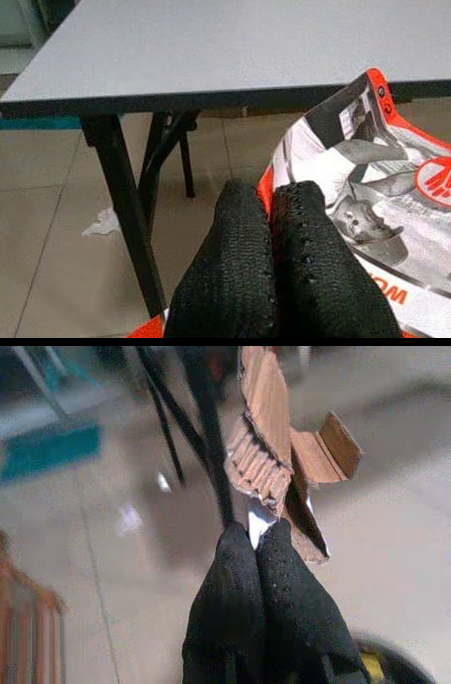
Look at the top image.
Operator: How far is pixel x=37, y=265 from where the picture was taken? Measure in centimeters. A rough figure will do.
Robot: 104 cm
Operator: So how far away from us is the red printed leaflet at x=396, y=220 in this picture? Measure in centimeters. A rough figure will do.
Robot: 12 cm
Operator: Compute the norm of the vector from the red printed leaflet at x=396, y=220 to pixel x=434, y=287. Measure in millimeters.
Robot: 23 mm
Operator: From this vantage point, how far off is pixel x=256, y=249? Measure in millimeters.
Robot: 66 mm
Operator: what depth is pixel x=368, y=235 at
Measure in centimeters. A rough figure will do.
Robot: 12 cm
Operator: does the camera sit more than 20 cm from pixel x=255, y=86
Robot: yes
